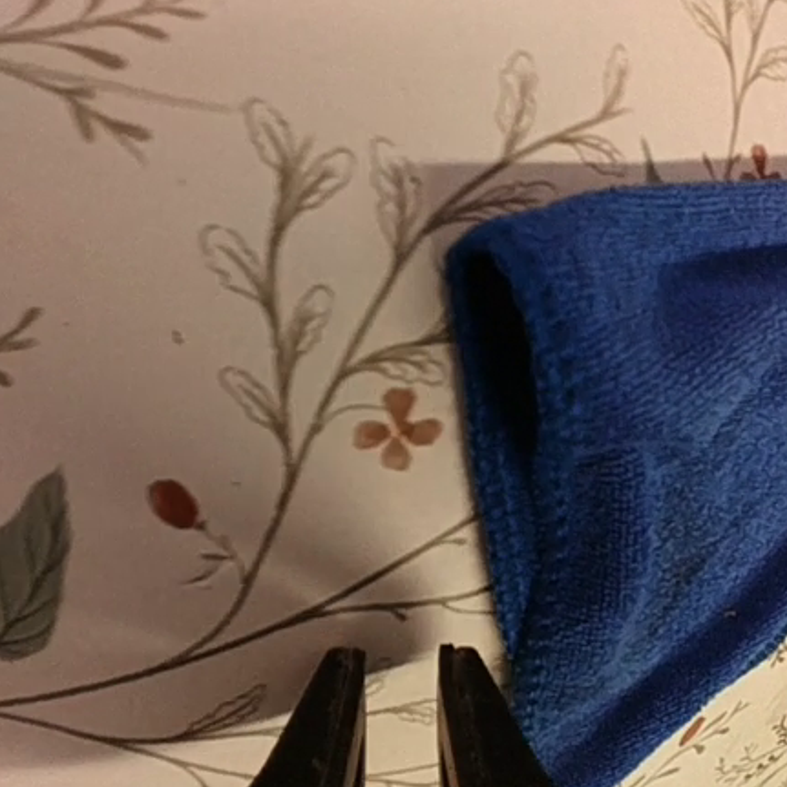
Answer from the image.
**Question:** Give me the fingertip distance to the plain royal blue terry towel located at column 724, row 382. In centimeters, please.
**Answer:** I estimate 7.0 cm.

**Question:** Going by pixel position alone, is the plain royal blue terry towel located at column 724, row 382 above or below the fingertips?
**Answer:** The plain royal blue terry towel located at column 724, row 382 appears above the fingertips in the picture.

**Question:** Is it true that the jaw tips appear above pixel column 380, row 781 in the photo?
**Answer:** Yes.

